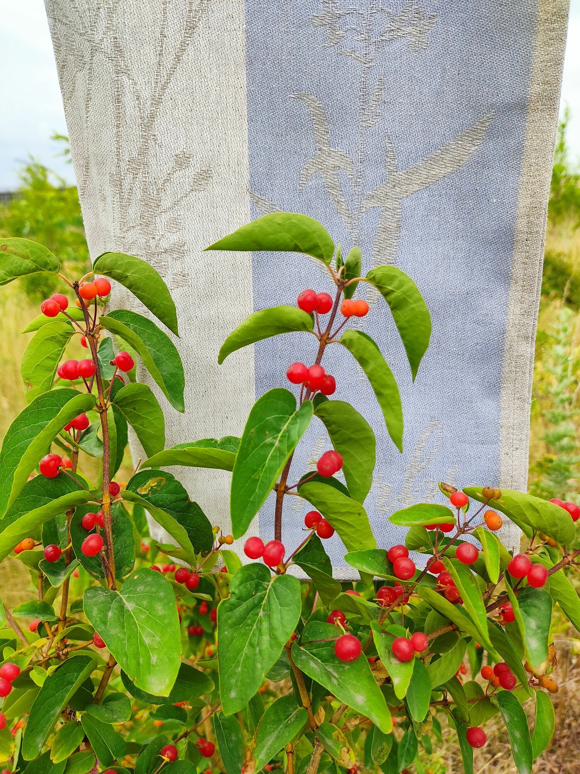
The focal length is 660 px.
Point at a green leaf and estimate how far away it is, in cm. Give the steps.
Location: (253, 631)
Edges: (228, 714), (266, 567)
Apparent span = √((266 - 228)² + (714 - 567)²) = 152 px
Real span ≈ 5.2 cm
Distance from the camera = focal length × real span / apparent span = 660 × 5.2 / 152 = 22.6 cm
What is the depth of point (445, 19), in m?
0.325
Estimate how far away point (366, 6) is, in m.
0.329
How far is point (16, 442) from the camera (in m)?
0.256
